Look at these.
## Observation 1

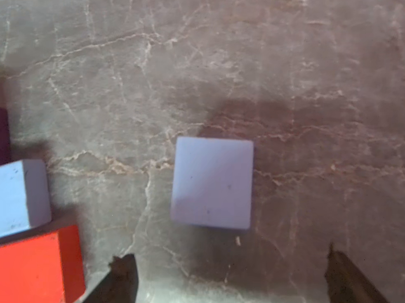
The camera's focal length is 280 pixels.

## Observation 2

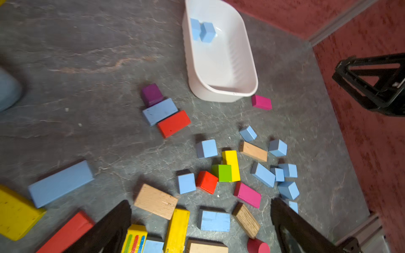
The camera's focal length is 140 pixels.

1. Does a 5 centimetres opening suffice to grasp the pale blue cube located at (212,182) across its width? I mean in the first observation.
Yep.
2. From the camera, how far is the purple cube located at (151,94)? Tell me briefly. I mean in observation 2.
About 25.5 centimetres.
